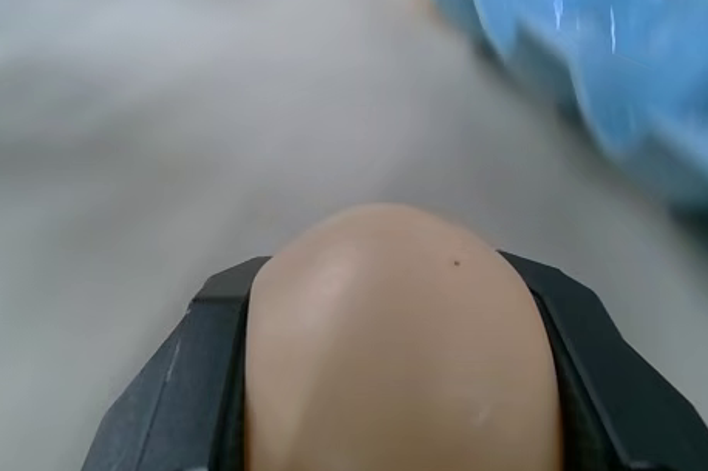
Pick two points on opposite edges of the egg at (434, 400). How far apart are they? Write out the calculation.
Actual size ≈ 3.2 cm
Opposite edges: (246, 400), (557, 400)
Apparent size = 557 − 246 = 311 px
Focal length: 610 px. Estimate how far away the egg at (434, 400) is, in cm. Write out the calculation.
Distance from the camera = focal length × actual size ÷ apparent size = 610 × 3.2 ÷ 311 = 6.3 cm
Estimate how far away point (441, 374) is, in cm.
6.0
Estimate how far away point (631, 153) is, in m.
0.12
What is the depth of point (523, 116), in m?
0.18
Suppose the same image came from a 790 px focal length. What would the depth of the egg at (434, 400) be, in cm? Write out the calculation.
Distance from the camera = focal length × actual size ÷ apparent size = 790 × 3.2 ÷ 311 = 8.1 cm
